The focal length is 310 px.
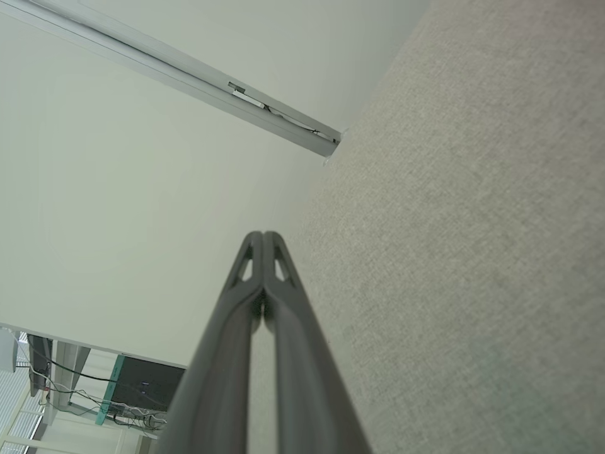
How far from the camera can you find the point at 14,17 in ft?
1.59

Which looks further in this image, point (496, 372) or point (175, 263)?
point (175, 263)

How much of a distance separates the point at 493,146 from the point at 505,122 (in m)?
0.01

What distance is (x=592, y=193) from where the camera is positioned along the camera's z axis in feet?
0.44

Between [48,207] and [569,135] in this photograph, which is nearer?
[569,135]

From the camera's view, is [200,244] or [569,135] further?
[200,244]

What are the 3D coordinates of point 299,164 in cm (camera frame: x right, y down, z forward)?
(-0.8, -14.5, 71.3)

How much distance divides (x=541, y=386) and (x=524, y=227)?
0.07 metres

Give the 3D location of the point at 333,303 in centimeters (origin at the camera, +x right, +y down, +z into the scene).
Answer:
(2.5, 6.2, 25.8)

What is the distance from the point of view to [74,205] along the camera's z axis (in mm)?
711

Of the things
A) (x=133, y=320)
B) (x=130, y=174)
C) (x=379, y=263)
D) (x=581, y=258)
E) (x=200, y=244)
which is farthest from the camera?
(x=133, y=320)

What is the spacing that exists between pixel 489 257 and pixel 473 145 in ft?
0.24

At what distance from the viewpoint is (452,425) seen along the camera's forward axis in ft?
0.49

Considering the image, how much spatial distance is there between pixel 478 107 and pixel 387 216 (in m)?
0.09

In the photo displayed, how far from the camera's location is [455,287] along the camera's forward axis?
0.17 meters

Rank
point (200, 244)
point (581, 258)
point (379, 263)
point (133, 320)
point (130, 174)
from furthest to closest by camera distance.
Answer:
point (133, 320) > point (200, 244) > point (130, 174) > point (379, 263) > point (581, 258)

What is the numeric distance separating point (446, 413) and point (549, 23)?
214 mm

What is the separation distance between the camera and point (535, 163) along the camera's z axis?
0.517 ft

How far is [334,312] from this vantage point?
25.2cm

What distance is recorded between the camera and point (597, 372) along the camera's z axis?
0.11m

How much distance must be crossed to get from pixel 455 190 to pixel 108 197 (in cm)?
76.6

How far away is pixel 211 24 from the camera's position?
53.3 cm

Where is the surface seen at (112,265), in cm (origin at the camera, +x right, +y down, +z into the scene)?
(-54.2, 11.1, 82.5)
